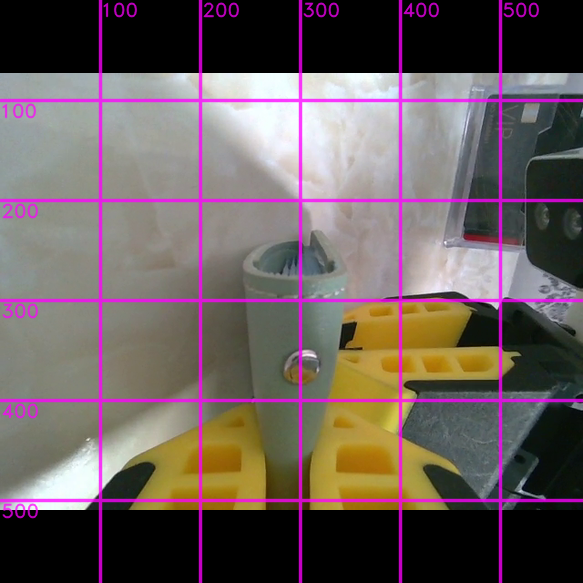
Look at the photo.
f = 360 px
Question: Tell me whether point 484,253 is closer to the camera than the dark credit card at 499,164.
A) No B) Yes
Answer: A

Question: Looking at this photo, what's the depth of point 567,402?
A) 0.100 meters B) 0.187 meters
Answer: A

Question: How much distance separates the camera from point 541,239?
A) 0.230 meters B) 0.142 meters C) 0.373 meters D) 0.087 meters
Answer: B

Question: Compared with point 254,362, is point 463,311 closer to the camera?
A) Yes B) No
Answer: B

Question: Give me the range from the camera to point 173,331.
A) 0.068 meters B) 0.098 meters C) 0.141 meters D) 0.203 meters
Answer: B

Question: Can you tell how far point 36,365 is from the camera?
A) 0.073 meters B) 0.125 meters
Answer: A

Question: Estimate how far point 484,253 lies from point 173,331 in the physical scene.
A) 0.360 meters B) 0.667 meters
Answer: A

